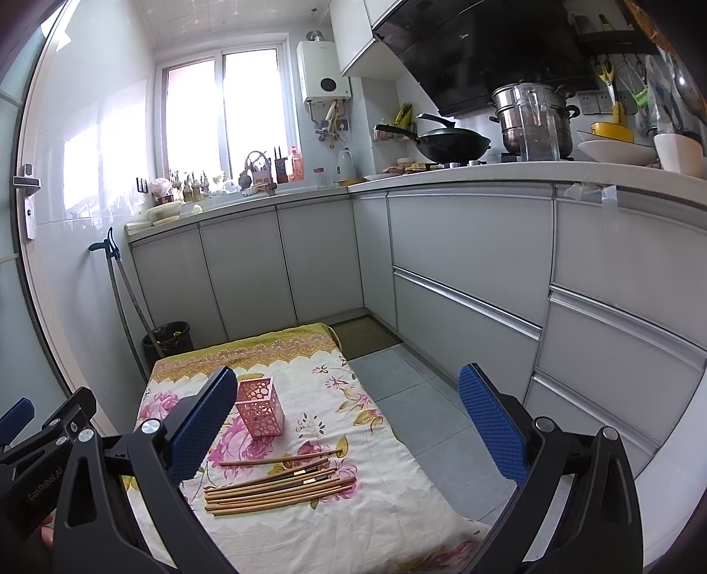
**Question:** The surface at column 162, row 307 farther than the surface at column 529, row 400 by? No need to be exact. Tell me briefly.
**Answer:** About 62 centimeters.

**Question:** Distance of the surface at column 344, row 87 from the lens? No need to be exact. Tell me briefly.
**Answer:** Maybe 153 centimeters.

**Question:** The surface at column 518, row 105 is how far from the camera? No need to be exact. Tell me briefly.
**Answer:** About 47 centimeters from the camera.

**Question:** how far between the surface at column 294, row 347 and the surface at column 162, row 307
No need to be exact. Tell me briefly.
**Answer:** About 90 centimeters apart.

**Question:** Of the two, the surface at column 215, row 485 and the surface at column 285, row 266, which one is farther back? Tell me briefly.
**Answer:** The surface at column 285, row 266 is more distant.

**Question:** What is the distance between the camera and the surface at column 294, row 347? No need to be exact. Tell me briefly.
**Answer:** It's roughly 80 centimeters from the lens.

